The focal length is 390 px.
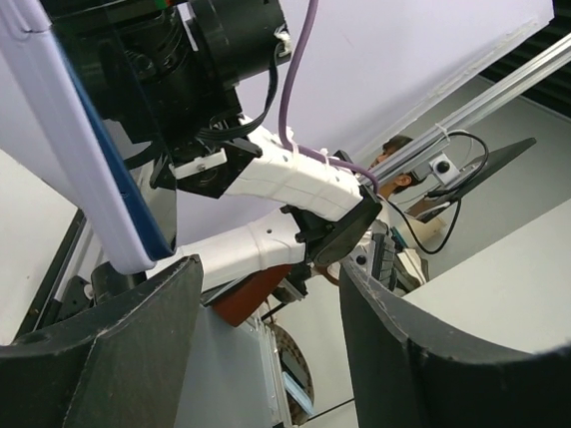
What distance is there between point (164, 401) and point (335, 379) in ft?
8.439

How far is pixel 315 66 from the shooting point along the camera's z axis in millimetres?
720

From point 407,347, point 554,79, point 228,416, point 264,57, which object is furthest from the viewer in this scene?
point 554,79

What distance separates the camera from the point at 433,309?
240.5 cm

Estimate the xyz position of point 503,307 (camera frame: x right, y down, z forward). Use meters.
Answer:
(1.233, 0.531, 2.201)

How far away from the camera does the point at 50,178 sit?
2.230 feet

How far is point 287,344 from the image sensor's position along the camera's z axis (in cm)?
138.1

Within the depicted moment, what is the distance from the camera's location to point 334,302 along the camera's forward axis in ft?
9.219

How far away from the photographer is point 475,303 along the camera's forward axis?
2.292 meters

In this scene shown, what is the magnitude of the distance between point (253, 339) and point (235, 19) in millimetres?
823

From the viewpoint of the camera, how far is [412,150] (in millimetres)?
745

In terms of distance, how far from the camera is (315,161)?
40.7cm

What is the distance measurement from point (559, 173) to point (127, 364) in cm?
315.7

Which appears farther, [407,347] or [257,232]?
[257,232]

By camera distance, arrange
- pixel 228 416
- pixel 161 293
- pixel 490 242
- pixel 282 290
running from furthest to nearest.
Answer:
pixel 490 242, pixel 282 290, pixel 228 416, pixel 161 293

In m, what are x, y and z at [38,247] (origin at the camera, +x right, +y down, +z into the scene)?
(-0.348, 0.048, 0.543)

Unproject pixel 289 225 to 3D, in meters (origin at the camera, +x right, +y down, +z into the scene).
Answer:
(0.006, 0.015, 0.494)

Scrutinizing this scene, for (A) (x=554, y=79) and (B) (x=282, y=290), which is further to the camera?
(A) (x=554, y=79)

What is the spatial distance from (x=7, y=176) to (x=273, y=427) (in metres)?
0.664

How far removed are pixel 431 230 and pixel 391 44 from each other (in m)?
2.311

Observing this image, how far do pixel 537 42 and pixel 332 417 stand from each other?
280.9 cm

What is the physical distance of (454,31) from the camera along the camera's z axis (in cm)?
75.4
